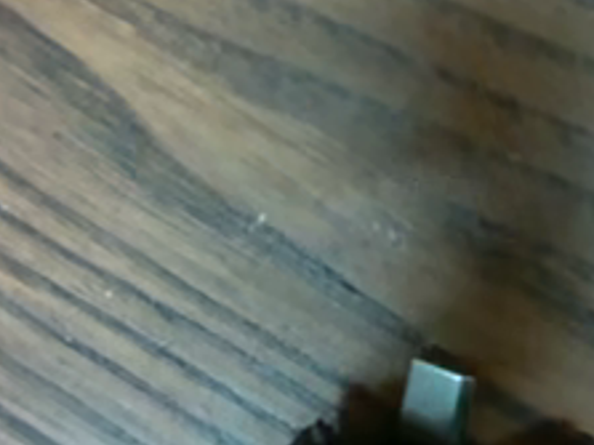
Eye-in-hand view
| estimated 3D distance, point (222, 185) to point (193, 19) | 0.020m |
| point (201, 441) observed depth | 0.109m |
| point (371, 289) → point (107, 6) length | 0.046m |
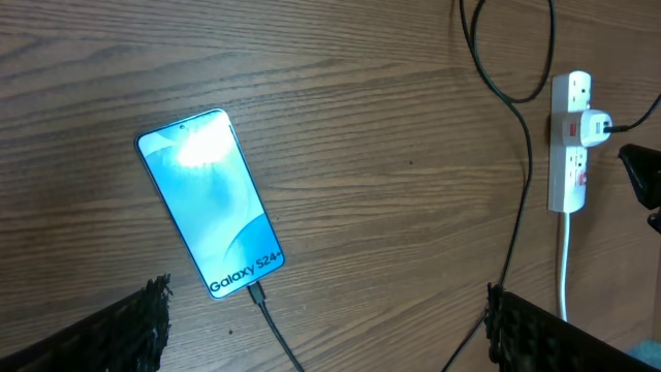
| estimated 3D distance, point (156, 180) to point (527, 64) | 0.485m |
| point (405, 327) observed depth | 0.417m |
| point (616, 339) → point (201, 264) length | 0.829m |
